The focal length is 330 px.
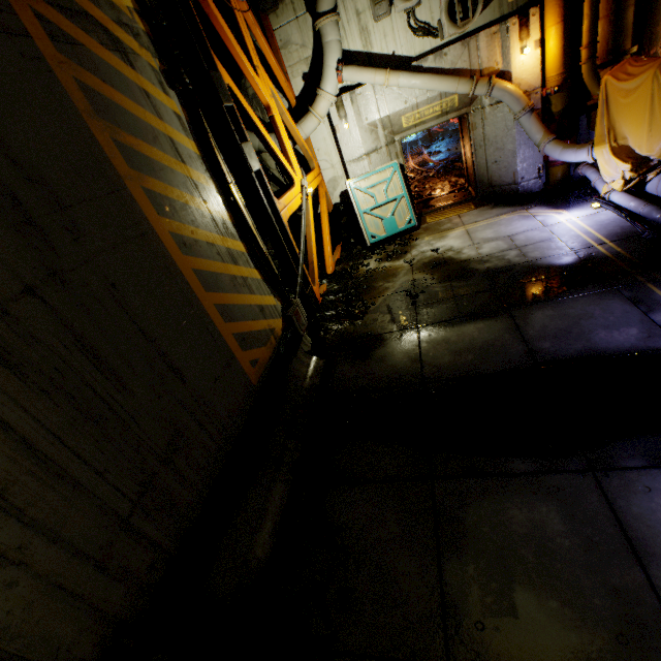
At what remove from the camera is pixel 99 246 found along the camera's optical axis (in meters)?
2.86

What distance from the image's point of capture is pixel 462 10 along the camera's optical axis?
750 centimetres

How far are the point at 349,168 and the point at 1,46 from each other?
27.6 feet

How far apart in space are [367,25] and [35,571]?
11407mm

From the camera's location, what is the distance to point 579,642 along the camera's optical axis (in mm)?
2320

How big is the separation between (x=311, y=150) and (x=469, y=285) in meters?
6.54

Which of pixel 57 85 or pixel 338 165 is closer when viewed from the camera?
pixel 57 85

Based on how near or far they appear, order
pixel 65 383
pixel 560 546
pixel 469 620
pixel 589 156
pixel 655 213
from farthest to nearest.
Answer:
pixel 589 156 > pixel 655 213 > pixel 560 546 > pixel 469 620 > pixel 65 383

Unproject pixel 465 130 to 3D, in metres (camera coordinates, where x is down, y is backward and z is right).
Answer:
(-6.16, -10.19, 4.15)

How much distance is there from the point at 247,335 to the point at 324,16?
813 cm

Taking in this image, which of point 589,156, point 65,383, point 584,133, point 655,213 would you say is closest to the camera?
point 65,383

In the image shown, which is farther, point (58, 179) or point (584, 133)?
point (584, 133)

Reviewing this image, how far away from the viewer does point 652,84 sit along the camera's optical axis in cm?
582

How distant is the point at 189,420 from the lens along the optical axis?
3.40m

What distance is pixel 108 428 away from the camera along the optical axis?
2.62 metres

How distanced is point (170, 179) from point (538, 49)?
30.0 ft

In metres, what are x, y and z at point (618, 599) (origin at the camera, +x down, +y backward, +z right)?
(1.97, -2.42, 2.11)

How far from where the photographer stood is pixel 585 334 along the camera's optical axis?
179 inches

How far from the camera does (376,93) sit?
28.9 ft

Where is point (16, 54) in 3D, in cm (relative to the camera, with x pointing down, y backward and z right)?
(-211, -253, -241)

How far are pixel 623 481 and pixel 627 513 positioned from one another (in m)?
0.30

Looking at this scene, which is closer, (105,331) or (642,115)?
(105,331)

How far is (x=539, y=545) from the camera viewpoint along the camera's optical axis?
284 cm
